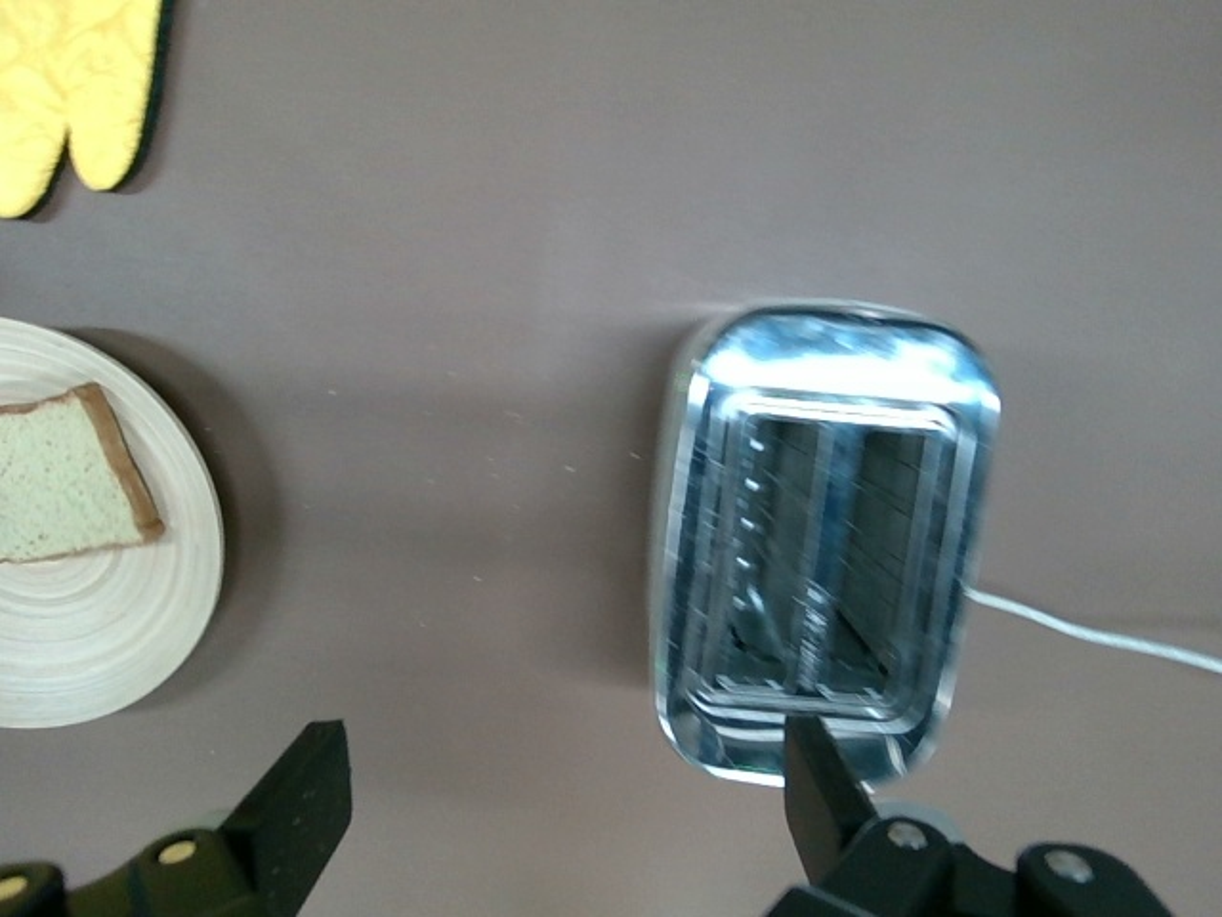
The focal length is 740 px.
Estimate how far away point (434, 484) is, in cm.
54.4
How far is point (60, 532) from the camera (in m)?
0.532
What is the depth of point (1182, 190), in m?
0.500
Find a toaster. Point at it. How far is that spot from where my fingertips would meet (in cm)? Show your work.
Where the fingertips would meet: pixel (567, 730), depth ~ 16.4 cm
Toaster: pixel (825, 545), depth ~ 36.9 cm
Ahead = object depth - fingertip depth = 36.9 - 16.4 = 20.5 cm
Right of the fingertips ~ 11.6 cm
Down from the fingertips ~ -1.8 cm
Total distance = sqrt(ahead**2 + right**2 + down**2) = sqrt(20.5**2 + 11.6**2 + (-1.8)**2) = 23.6 cm
